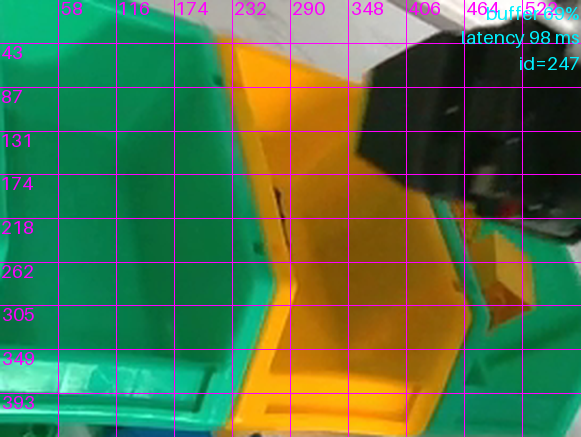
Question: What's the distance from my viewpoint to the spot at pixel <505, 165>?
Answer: The spot at pixel <505, 165> sits about 28.6 cm away.

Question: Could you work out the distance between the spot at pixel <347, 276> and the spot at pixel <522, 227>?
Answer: Looks like 15.3 cm.

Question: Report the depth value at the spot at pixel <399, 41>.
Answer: I'd say 69.0 cm.

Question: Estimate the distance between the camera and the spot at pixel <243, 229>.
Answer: About 33.5 cm from the camera.

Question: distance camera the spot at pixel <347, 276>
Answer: Looks like 45.9 cm.

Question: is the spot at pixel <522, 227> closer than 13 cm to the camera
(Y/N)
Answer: N

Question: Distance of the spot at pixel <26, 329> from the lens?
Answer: It's about 33.6 cm away.

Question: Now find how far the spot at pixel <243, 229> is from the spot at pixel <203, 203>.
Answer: Approximately 3.3 cm.

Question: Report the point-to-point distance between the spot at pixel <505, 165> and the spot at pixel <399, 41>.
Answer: It's about 42.3 cm.

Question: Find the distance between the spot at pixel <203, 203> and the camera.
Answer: 36.0 cm from the camera.

